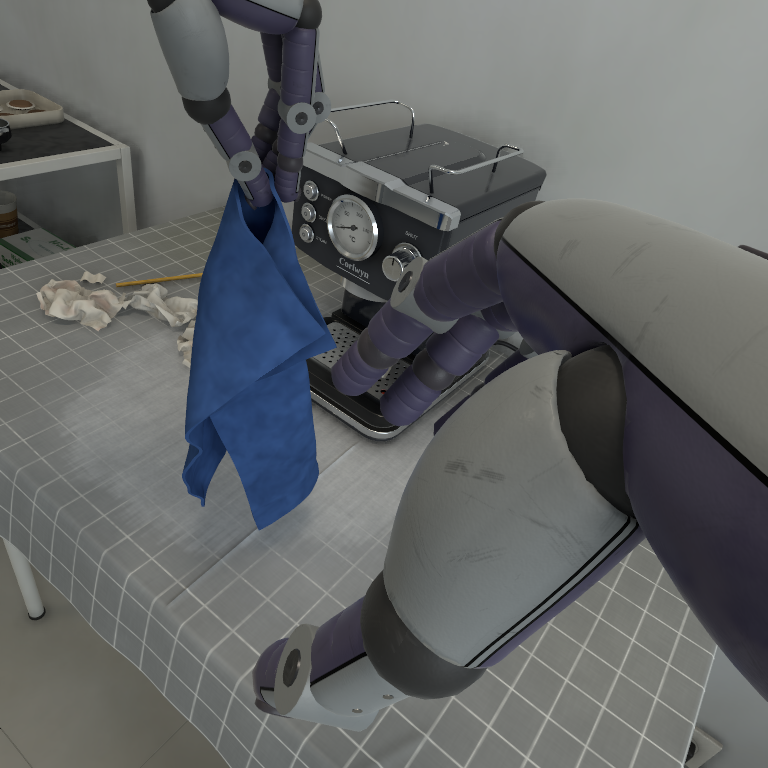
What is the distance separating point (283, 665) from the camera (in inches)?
5.34

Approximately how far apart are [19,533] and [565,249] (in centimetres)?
70.3

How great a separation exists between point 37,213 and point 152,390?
122.5 centimetres

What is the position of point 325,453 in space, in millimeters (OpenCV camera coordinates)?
(-69, 81, 709)

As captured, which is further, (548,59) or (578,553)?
(548,59)

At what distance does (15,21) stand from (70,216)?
431mm

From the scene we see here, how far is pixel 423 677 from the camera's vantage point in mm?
99

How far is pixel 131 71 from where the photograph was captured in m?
1.182

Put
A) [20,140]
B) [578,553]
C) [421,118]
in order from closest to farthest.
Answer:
[578,553]
[421,118]
[20,140]

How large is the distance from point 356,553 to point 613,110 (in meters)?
0.584

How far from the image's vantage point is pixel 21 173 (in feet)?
3.605

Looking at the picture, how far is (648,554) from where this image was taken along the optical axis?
0.675m

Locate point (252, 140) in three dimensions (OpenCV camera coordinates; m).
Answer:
(-0.082, -0.152, 0.378)

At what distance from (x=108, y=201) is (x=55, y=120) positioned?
20.4 centimetres

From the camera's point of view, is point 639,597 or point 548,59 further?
point 548,59

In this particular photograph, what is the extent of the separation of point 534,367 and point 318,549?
1.808 ft

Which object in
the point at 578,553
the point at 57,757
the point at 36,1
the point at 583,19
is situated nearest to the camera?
the point at 578,553

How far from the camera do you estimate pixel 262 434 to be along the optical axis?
1.601ft

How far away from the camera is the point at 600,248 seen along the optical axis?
0.311 ft

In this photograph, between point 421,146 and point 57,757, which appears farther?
point 57,757

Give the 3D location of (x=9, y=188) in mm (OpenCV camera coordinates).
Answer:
(-1046, -546, 1689)

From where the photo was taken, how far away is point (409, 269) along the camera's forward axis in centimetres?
18.3

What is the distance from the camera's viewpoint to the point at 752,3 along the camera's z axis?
598 mm
